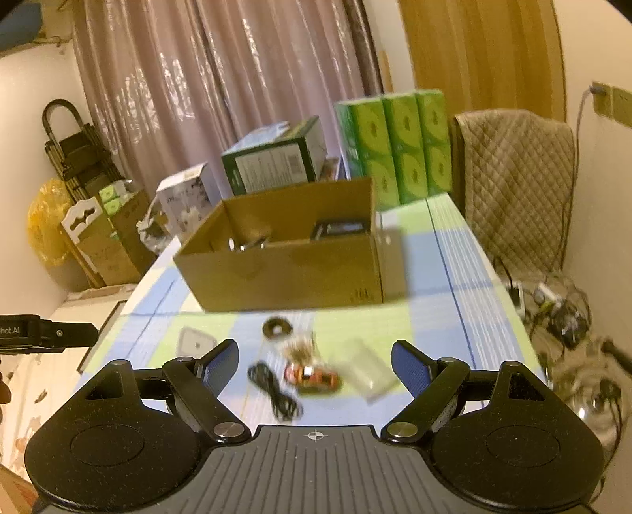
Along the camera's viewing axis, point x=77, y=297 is 1.3 metres out.
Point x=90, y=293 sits 1.3 metres from the camera.
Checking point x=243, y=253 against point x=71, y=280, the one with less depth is point x=243, y=253.
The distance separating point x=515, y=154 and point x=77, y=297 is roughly 2.1 metres.
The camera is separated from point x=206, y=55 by 1.2 metres.
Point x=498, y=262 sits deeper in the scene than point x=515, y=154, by 0.2 metres.
